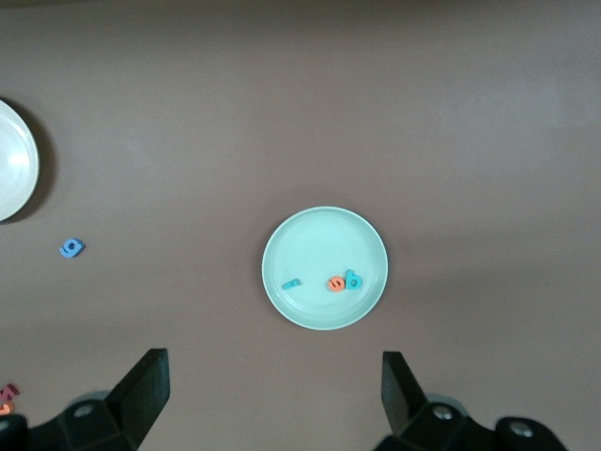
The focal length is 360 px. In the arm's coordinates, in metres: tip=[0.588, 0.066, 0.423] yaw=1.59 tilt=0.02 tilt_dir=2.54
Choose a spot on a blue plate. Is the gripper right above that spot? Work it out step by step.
Blue plate: at (322, 243)
Where the gripper would land: (289, 239)
Gap right in the picture ≈ 0.053 m
Gap up in the picture ≈ -0.009 m
Picture right, in the arm's axes = (cos(yaw), sin(yaw)) = (cos(1.59), sin(1.59)) = (-0.019, 1.000)
Picture up, in the arm's axes = (-sin(yaw), cos(yaw)) = (-1.000, -0.019)
Move = gap right × picture right + gap up × picture up = 0.053 × (-0.019, 1.000) + (-0.009) × (-1.000, -0.019) = (0.008, 0.053) m
Goal = tip + move = (0.588, 0.066) + (0.008, 0.053) = (0.596, 0.119) m
Length of the move = √(0.008² + 0.053²) = 0.054 m
Lined up (within 0.02 m)? 0.054 ≥ 0.02, so no
